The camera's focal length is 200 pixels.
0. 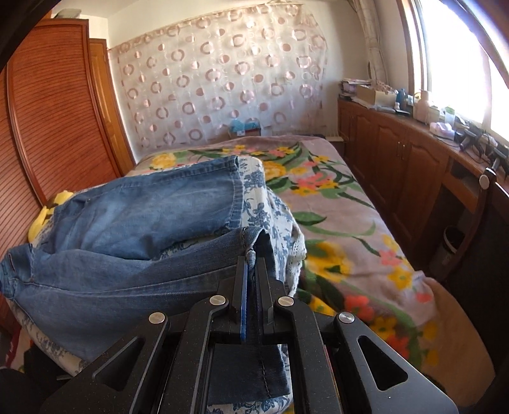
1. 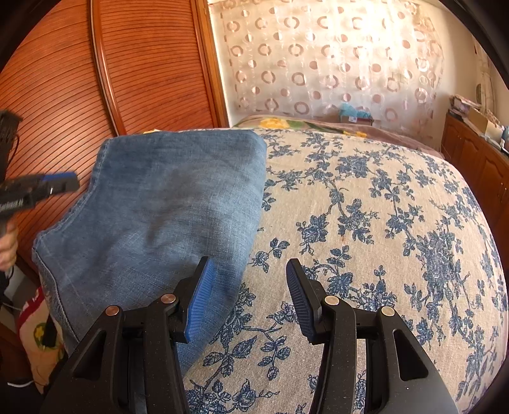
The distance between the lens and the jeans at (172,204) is 6.7 inches.
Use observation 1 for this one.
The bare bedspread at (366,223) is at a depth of 6.5 inches.
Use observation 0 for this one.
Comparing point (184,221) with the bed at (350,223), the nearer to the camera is point (184,221).
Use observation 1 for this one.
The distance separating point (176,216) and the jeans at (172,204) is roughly 0.8 inches.
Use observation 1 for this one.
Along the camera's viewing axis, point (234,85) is 74.1 inches out.
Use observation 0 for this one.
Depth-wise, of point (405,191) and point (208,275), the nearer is point (208,275).
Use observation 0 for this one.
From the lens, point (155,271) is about 5.7 inches away.
